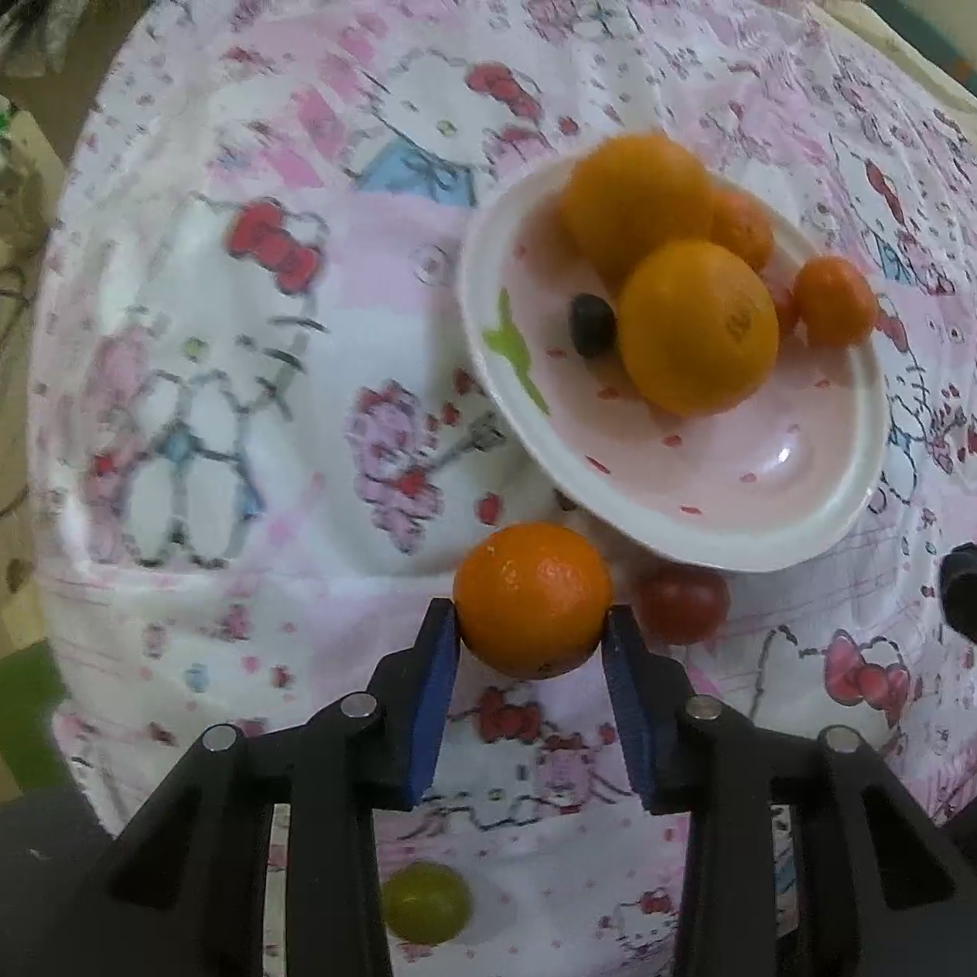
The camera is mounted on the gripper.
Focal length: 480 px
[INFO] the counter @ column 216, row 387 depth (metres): 0.13
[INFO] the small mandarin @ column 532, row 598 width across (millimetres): 40
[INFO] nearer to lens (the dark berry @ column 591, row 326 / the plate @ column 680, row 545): plate
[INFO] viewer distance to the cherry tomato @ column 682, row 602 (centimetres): 15
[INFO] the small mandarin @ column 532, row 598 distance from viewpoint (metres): 0.11
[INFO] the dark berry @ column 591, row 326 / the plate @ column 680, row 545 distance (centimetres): 8
